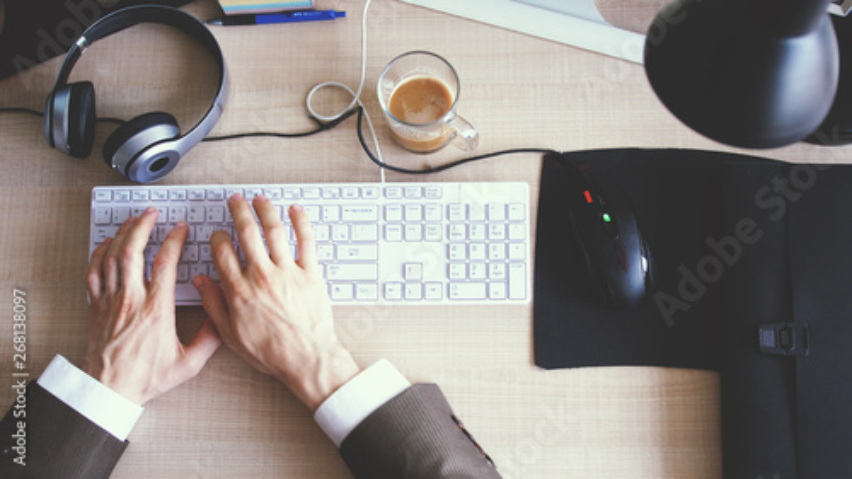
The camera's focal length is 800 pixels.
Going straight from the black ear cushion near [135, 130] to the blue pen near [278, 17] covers 186 mm.
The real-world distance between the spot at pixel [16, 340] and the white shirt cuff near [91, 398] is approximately 107 mm.
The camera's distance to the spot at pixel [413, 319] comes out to 748 mm.
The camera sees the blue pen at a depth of 801 mm.
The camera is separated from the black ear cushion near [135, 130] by 723 mm.
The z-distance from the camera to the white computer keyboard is 743 mm.
